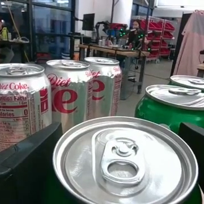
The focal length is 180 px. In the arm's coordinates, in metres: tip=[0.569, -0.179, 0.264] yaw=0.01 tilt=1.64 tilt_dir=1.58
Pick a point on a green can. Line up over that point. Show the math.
Green can: at (125, 164)
Where the gripper would land: (125, 131)
Gap right in the picture ~ -0.003 m
Gap up in the picture ~ -0.032 m
Picture right, in the arm's axes = (cos(yaw), sin(yaw)) = (cos(0.01), sin(0.01)) = (1.000, 0.010)
Picture up, in the arm's axes = (-sin(yaw), cos(yaw)) = (-0.010, 1.000)
Move = gap right * picture right + gap up * picture up = -0.003 * (1.000, 0.010) + (-0.032) * (-0.010, 1.000) = (-0.003, -0.032) m
Target = tip + move = (0.569, -0.179) + (-0.003, -0.032) = (0.566, -0.211) m
Distance to move = sqrt((-0.003)**2 + (-0.032)**2) = 0.032 m
Lined up to begin with (within 0.02 m)? 0.032 >= 0.02, so no
